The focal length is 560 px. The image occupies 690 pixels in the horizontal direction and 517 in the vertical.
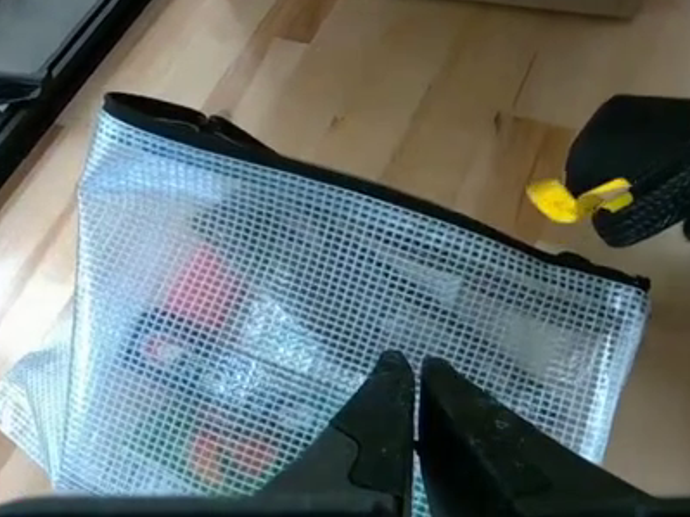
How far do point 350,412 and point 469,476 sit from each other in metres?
0.019

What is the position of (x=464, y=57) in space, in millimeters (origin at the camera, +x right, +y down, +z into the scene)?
(74, -123, 346)

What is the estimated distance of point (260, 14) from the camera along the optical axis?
408mm

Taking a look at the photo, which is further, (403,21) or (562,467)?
(403,21)

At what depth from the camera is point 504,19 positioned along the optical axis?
354 millimetres

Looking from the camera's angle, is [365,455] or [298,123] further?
[298,123]

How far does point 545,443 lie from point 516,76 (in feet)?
0.994

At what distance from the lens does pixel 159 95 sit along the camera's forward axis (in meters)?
0.391

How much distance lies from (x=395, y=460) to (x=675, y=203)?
0.130m

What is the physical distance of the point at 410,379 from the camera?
3.65 inches

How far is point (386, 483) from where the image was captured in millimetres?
59

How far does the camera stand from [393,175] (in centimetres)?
31.7

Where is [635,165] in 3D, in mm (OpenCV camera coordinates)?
(102, -33, 194)

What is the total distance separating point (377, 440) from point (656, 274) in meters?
0.236

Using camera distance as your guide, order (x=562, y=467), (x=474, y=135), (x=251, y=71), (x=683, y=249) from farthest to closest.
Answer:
1. (x=251, y=71)
2. (x=474, y=135)
3. (x=683, y=249)
4. (x=562, y=467)

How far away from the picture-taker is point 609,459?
0.742 ft

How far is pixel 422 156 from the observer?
0.319 metres

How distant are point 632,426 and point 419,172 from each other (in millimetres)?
167

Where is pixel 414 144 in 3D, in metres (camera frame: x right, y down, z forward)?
(0.040, -0.066, 0.325)

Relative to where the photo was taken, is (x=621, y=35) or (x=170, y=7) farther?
(x=170, y=7)

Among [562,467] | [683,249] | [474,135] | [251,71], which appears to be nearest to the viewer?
[562,467]

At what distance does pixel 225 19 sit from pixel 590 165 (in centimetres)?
30.6

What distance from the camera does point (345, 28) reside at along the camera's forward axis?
15.04 inches
